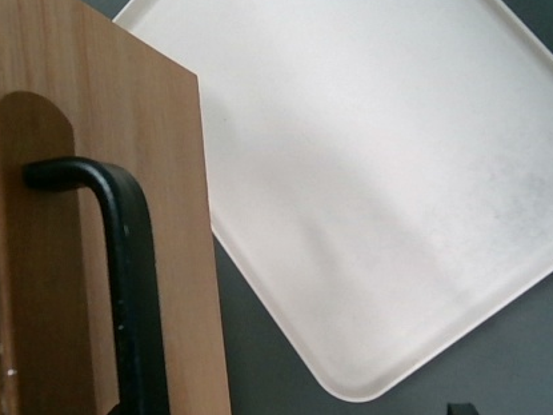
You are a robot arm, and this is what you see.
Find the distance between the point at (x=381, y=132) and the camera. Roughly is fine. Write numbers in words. Thirty-eight centimetres.
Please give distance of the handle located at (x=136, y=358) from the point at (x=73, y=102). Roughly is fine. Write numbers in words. Ten centimetres.
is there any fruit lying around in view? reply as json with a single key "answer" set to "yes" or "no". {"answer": "no"}
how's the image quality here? it's a bit soft and grainy, but the main shapes are easy to make out.
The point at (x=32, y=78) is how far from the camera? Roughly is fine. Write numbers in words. Seventeen centimetres.
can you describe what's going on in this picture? a pale, shallow tray with rounded corners sits on a dark grey surface, with nothing on it but some faint shadows and smudges. on the left, a wooden panel with a black handle covers part of the view.
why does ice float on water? water expands as it freezes, so ice is less dense than liquid water.
